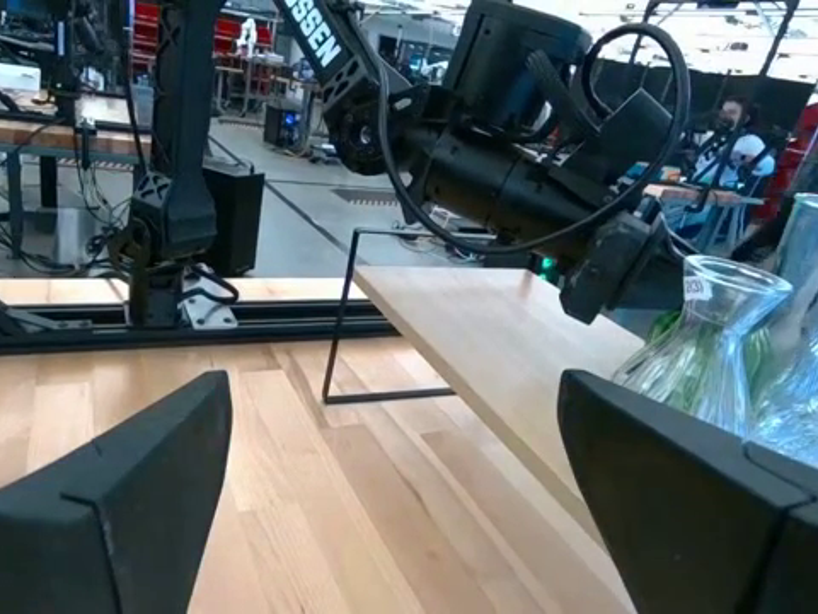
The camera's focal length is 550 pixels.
[request] Straight-line distance, gripper fingertips to the vase @ (687,369)? [cm] Don't use digits.
[reply] Seventeen centimetres
